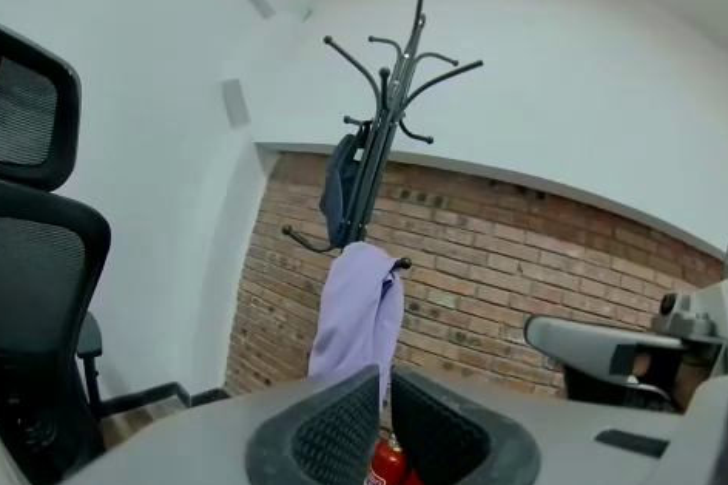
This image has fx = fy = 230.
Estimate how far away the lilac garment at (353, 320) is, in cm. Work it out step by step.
True span ≈ 14.7 cm
Edge pixels: (319, 313), (399, 330)
Apparent span = √((399 - 319)² + (330 - 313)²) = 82 px
Depth = focal length · true span / apparent span = 230 · 14.7 / 82 = 41.2 cm
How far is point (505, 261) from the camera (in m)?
0.757
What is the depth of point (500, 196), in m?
0.783
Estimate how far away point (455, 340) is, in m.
0.774
